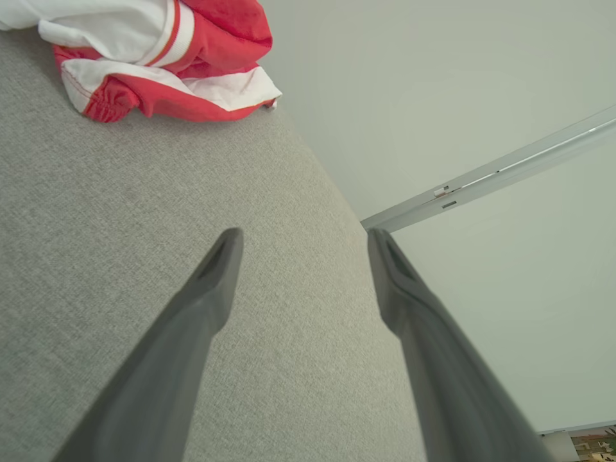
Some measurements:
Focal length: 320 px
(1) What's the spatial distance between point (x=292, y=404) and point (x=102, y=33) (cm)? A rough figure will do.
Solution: Around 27cm.
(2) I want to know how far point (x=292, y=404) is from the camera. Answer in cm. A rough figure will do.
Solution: Around 23cm.
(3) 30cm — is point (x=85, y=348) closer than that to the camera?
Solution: Yes.
